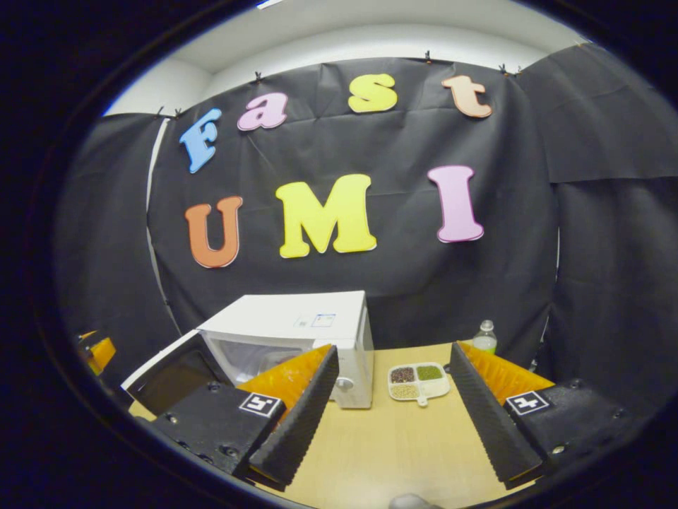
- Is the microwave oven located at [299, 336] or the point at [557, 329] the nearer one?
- For the microwave oven located at [299, 336] versus the point at [557, 329], closer to the camera is the microwave oven located at [299, 336].
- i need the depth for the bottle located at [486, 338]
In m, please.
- The estimated depth of the bottle located at [486, 338] from the camera is 0.381 m.
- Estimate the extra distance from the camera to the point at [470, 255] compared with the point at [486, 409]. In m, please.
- The point at [470, 255] is farther from the camera than the point at [486, 409] by 0.647 m.
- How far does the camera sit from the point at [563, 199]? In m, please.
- The point at [563, 199] is at a depth of 0.543 m.
